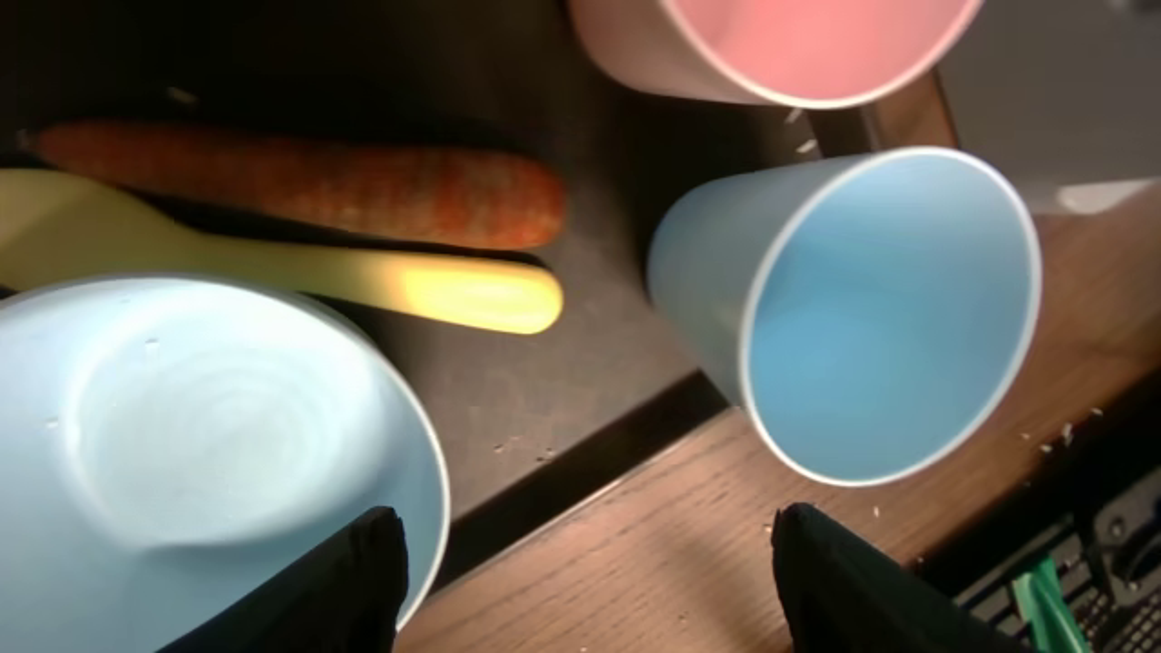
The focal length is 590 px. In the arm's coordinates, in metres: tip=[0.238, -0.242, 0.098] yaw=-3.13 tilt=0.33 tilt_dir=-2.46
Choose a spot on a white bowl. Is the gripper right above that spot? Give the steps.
White bowl: pixel (214, 425)
Spot straight below the gripper: (498, 354)
Error right in the image ≈ -0.086 m
Error up in the image ≈ -0.016 m
Image right, in the arm's axes = (cos(yaw), sin(yaw)) = (cos(-3.13), sin(-3.13)) = (-1.000, -0.012)
Image up, in the arm's axes = (-sin(yaw), cos(yaw)) = (0.012, -1.000)
Move = error right * image right + error up * image up = -0.086 * (-1.000, -0.012) + (-0.016) * (0.012, -1.000) = (0.086, 0.017) m
Target = tip + move = (0.238, -0.242) + (0.086, 0.017) = (0.324, -0.225) m
Length of the move = sqrt(0.086^2 + 0.017^2) = 0.088 m
Lined up (within 0.02 m)? 0.088 >= 0.02, so no
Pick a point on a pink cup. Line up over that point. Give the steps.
Pink cup: pixel (848, 60)
Spot straight below the gripper: (498, 354)
Error right in the image ≈ 0.062 m
Error up in the image ≈ 0.079 m
Image right, in the arm's axes = (cos(yaw), sin(yaw)) = (cos(-3.13), sin(-3.13)) = (-1.000, -0.012)
Image up, in the arm's axes = (-sin(yaw), cos(yaw)) = (0.012, -1.000)
Move = error right * image right + error up * image up = 0.062 * (-1.000, -0.012) + 0.079 * (0.012, -1.000) = (-0.061, -0.080) m
Target = tip + move = (0.238, -0.242) + (-0.061, -0.080) = (0.177, -0.322) m
Length of the move = sqrt((-0.061)^2 + (-0.080)^2) = 0.101 m
Lined up to begin with (within 0.02 m)? 0.101 >= 0.02, so no
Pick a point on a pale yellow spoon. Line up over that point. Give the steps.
Pale yellow spoon: pixel (78, 229)
Spot straight below the gripper: (498, 354)
Error right in the image ≈ -0.107 m
Error up in the image ≈ 0.043 m
Image right, in the arm's axes = (cos(yaw), sin(yaw)) = (cos(-3.13), sin(-3.13)) = (-1.000, -0.012)
Image up, in the arm's axes = (-sin(yaw), cos(yaw)) = (0.012, -1.000)
Move = error right * image right + error up * image up = -0.107 * (-1.000, -0.012) + 0.043 * (0.012, -1.000) = (0.108, -0.042) m
Target = tip + move = (0.238, -0.242) + (0.108, -0.042) = (0.346, -0.284) m
Length of the move = sqrt(0.108^2 + (-0.042)^2) = 0.116 m
Lined up to begin with (within 0.02 m)? 0.116 >= 0.02, so no
